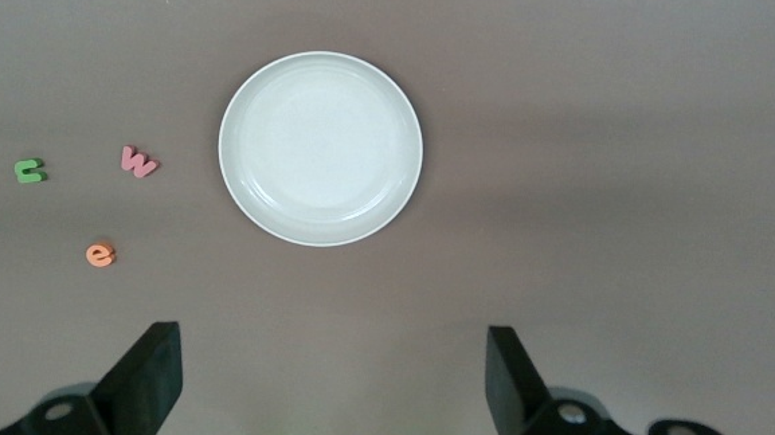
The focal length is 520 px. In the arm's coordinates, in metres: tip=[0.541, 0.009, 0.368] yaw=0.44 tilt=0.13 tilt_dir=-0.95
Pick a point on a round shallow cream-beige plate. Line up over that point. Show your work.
Round shallow cream-beige plate: pixel (320, 147)
Spot straight below the gripper: (349, 120)
Offset right in the image ≈ -0.031 m
Offset up in the image ≈ -0.028 m
Image right, in the arm's axes = (cos(yaw), sin(yaw)) = (cos(0.44), sin(0.44)) = (0.905, 0.426)
Image up, in the arm's axes = (-sin(yaw), cos(yaw)) = (-0.426, 0.905)
Move = offset right × image right + offset up × image up = -0.031 × (0.905, 0.426) + (-0.028) × (-0.426, 0.905) = (-0.016, -0.039) m
Goal = tip + move = (0.541, 0.009) + (-0.016, -0.039) = (0.525, -0.030) m
Length of the move = √((-0.016)² + (-0.039)²) = 0.042 m
Already lined up (within 0.02 m)? 0.042 ≥ 0.02, so no
